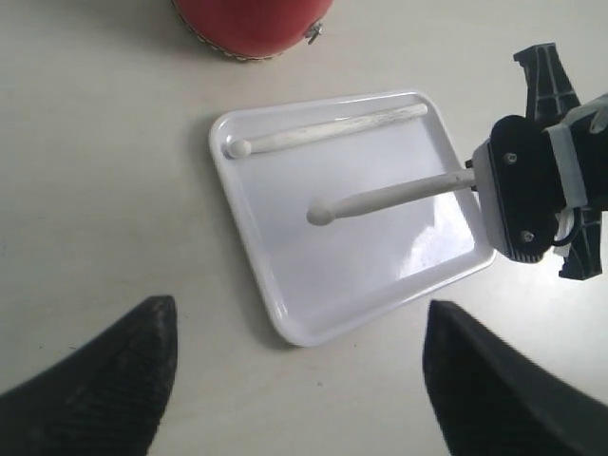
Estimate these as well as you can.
**Question:** How deep is the drum at pixel (248, 28) relative to the fingertips, in the gripper's pointing direction? Reply in plain English.
**Answer:** The drum at pixel (248, 28) is 288 mm ahead.

**Question:** Tell me how to nudge the arm so it's aiming right at the drum at pixel (248, 28). Reply in plain English.
**Answer:** Move 44 mm left and 73 mm up.

**Question:** Which way, and how far, should the hand shift sideways to be centered on the drumstick at pixel (302, 135)? Reply in plain English.
**Answer:** 2 mm left.

**Question:** From the jaws, how far left or right is the tray at pixel (332, 277)? Reply in plain English.
**Answer:** Maybe 23 mm right.

